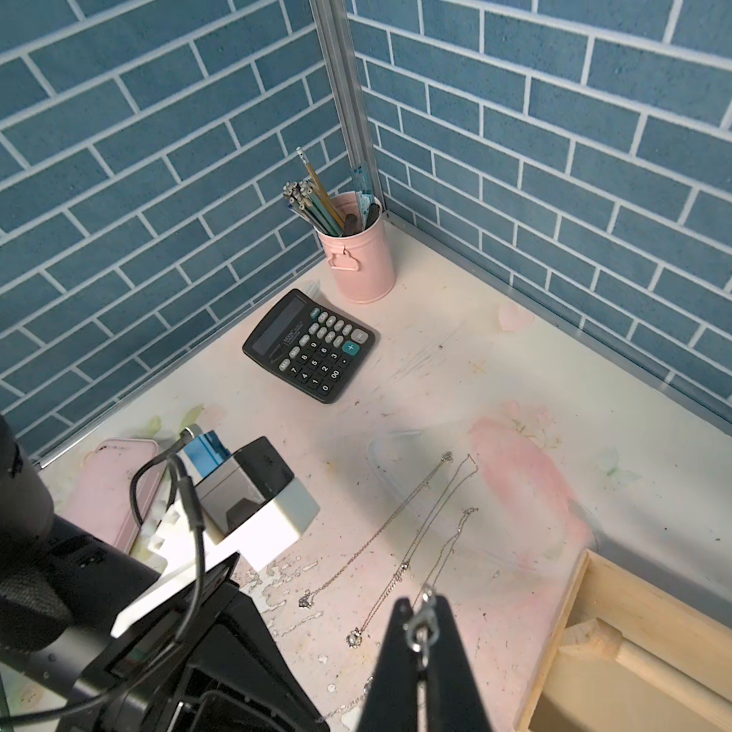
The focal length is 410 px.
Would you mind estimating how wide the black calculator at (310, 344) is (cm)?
about 15.2 cm
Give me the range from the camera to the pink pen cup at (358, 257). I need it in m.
about 0.554 m
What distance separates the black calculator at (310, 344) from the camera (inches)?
about 22.4 in
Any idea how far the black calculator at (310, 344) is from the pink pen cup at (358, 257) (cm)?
about 12.9 cm
